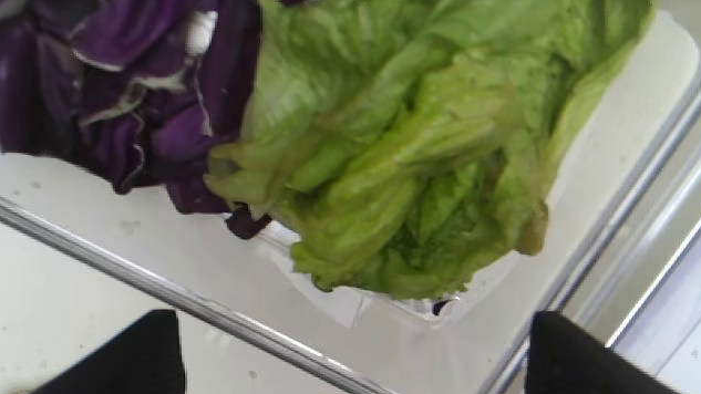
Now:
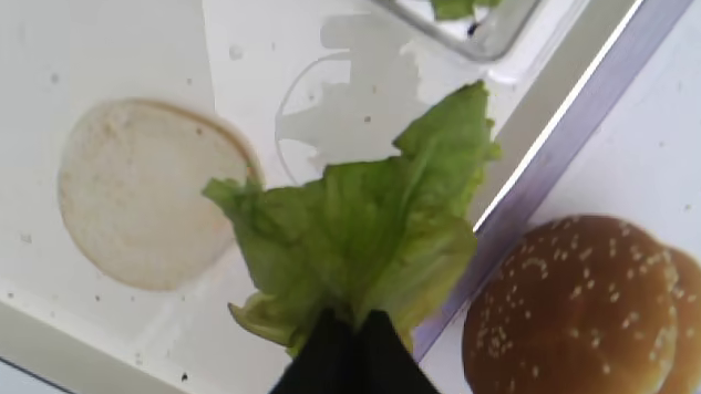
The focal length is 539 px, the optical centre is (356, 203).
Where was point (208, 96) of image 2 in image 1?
hidden
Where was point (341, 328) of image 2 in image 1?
on the gripper
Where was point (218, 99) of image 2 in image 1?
hidden
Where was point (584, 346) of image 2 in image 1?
out of view
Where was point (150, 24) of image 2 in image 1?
[56, 309]
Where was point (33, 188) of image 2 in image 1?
out of view
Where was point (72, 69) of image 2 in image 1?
out of view
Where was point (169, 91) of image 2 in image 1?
hidden
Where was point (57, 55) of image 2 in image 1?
out of view
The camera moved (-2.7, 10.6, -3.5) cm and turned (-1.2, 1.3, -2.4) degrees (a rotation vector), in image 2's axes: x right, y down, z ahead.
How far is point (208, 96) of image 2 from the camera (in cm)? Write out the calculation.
Same point in image 1: hidden, so can't triangulate
Estimated depth ~ 24.0 cm
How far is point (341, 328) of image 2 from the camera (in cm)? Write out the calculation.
Same point in image 1: it moves with the camera, so can't triangulate
Estimated depth ~ 10.6 cm
